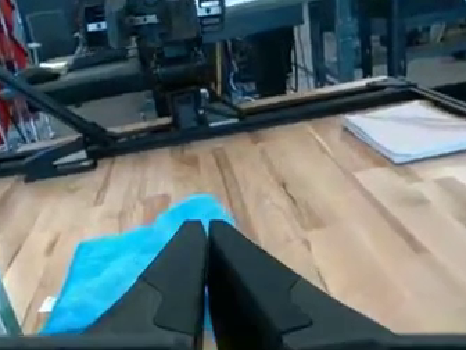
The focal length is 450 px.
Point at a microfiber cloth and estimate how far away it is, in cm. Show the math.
Location: (114, 256)
Opposite edges: (53, 307), (207, 196)
Apparent span = sqrt((207 - 53)**2 + (307 - 196)**2) = 190 px
Physical span ~ 18.2 cm
Depth = focal length * physical span / apparent span = 450 * 18.2 / 190 = 43.1 cm
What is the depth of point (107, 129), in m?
0.888
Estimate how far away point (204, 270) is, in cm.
7.6
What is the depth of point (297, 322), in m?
0.060
